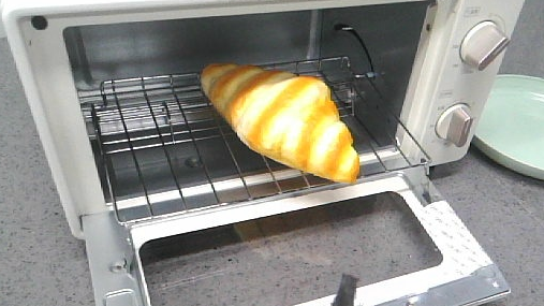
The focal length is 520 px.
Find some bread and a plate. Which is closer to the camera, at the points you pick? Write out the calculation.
Bread: at (282, 113), depth ≈ 38.3 cm
Plate: at (542, 129), depth ≈ 62.2 cm
Comparison: 38.3 < 62.2
Closer: bread
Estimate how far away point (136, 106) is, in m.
0.52
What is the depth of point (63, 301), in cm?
38.6
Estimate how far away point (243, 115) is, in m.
0.39
